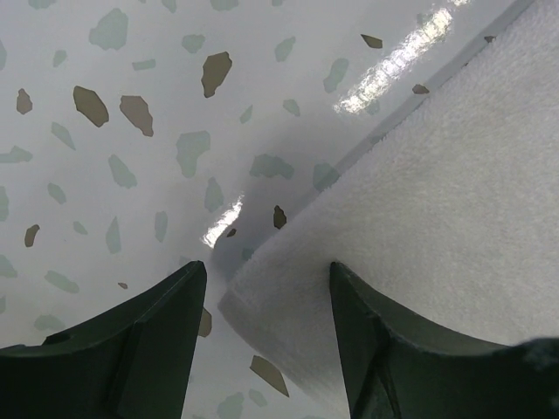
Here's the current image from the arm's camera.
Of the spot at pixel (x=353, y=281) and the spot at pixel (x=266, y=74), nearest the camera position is the spot at pixel (x=353, y=281).
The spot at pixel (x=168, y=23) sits 14.1 cm from the camera.
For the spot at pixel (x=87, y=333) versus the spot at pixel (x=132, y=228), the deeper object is the spot at pixel (x=132, y=228).
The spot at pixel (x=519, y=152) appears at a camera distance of 12.9 cm.
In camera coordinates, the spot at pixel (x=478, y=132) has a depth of 12.9 cm.
